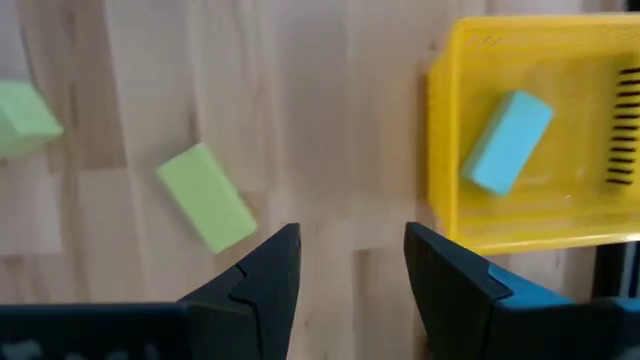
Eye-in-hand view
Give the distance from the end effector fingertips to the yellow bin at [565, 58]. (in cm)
Close to 20.1 cm.
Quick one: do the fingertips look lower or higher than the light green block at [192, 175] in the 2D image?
The fingertips are lower in the 2D image.
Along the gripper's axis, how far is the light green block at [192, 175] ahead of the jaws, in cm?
Approximately 7.9 cm.
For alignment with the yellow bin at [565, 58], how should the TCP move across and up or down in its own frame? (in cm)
You'd move 14.4 cm to the right and 5.7 cm up.
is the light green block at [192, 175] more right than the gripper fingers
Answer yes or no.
No.
